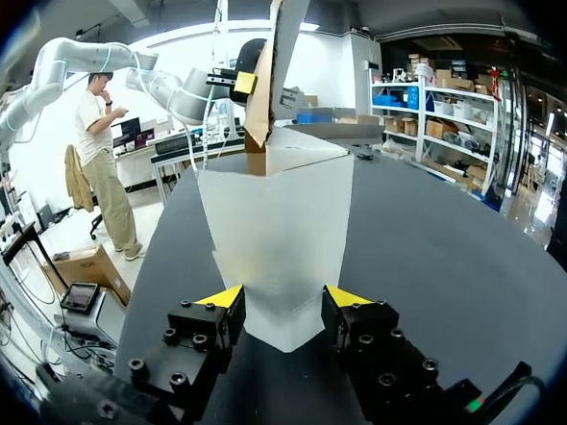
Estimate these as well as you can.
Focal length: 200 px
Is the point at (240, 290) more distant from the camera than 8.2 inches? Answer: no
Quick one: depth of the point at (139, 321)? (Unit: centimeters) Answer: about 14.0 centimeters
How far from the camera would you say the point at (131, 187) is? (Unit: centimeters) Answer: about 288.7 centimeters
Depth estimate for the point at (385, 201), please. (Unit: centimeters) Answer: about 34.2 centimeters
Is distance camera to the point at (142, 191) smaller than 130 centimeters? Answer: no
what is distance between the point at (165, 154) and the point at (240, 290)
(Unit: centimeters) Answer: about 141.0 centimeters
